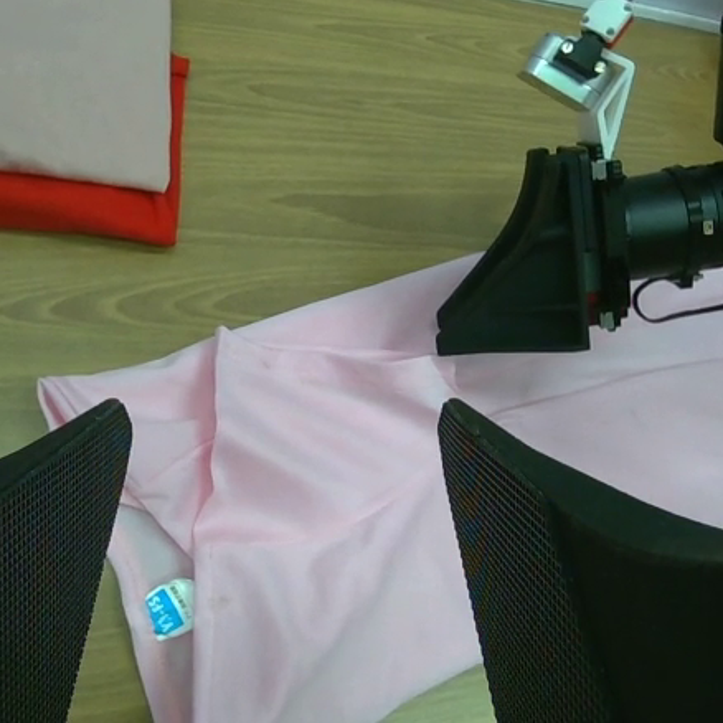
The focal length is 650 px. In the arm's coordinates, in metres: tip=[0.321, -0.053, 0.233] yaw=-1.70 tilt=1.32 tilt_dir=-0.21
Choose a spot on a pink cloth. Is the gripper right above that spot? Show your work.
Pink cloth: at (283, 487)
Spot straight below the gripper: (180, 534)
Error right in the image ≈ 0.052 m
Error up in the image ≈ 0.025 m
Image right, in the arm's axes = (cos(yaw), sin(yaw)) = (cos(-1.70), sin(-1.70)) = (-0.129, -0.992)
Image up, in the arm's axes = (-sin(yaw), cos(yaw)) = (0.992, -0.129)
Move = error right · image right + error up · image up = 0.052 · (-0.129, -0.992) + 0.025 · (0.992, -0.129) = (0.018, -0.055) m
Target = tip + move = (0.321, -0.053) + (0.018, -0.055) = (0.339, -0.108) m
Length of the move = √(0.018² + (-0.055)²) = 0.058 m
Lined up (within 0.02 m)? 0.058 ≥ 0.02, so no
